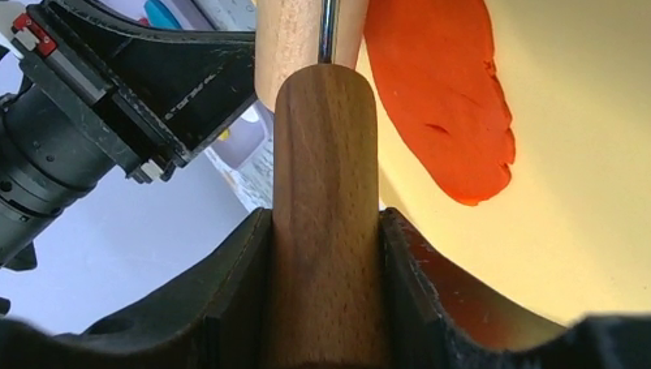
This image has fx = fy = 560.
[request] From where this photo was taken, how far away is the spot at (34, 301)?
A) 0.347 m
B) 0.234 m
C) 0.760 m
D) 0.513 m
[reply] C
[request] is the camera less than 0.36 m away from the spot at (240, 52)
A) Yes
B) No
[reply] A
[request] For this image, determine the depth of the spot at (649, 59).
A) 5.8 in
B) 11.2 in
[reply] A
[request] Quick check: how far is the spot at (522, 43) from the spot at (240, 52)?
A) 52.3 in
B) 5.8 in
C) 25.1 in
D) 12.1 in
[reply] B
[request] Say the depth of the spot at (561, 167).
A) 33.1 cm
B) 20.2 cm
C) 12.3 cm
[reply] B
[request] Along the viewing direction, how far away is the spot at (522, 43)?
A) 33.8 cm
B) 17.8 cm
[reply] B
